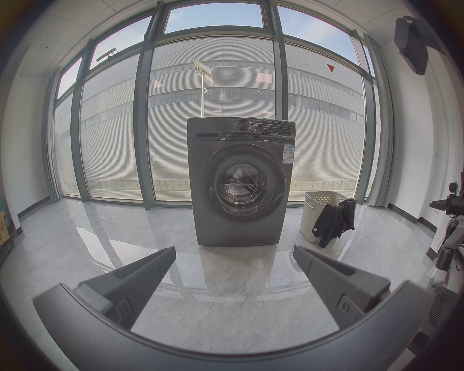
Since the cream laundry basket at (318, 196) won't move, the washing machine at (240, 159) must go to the right in the image to meet it.
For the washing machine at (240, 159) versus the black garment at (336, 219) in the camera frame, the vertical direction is up.
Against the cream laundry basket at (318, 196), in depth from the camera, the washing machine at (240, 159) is closer.
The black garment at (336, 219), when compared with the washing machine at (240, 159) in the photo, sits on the right.
